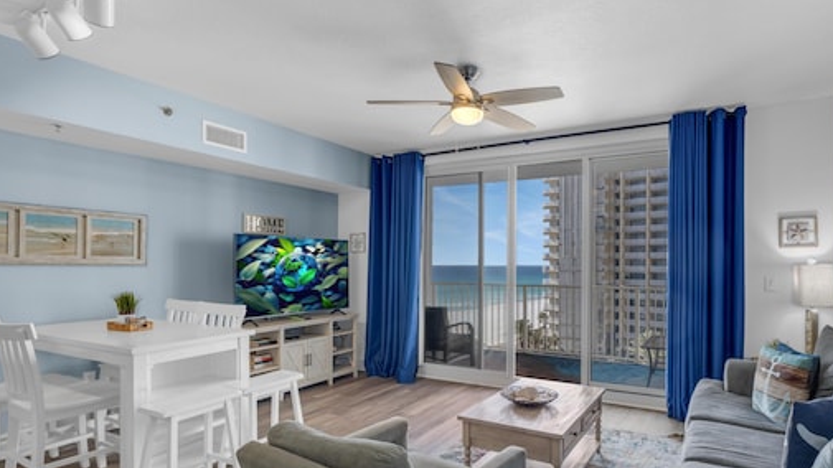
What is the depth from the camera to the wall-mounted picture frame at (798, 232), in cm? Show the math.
Opposite edges: (777, 230), (818, 230)
Real size parallel to the image plane ≈ 31.7 cm
Apparent size = 818 − 777 = 41 px
Focal length ≈ 460 px
Depth = focal length × real size / apparent size = 460 × 31.7 / 41 = 355.7 cm
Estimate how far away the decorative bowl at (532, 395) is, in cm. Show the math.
Opposite edges: (501, 390), (555, 400)
Real size parallel to the image plane ≈ 33.7 cm
Apparent size = √((555 − 501)² + (400 − 390)²) = 55 px
Depth = focal length × real size / apparent size = 460 × 33.7 / 55 = 281.9 cm
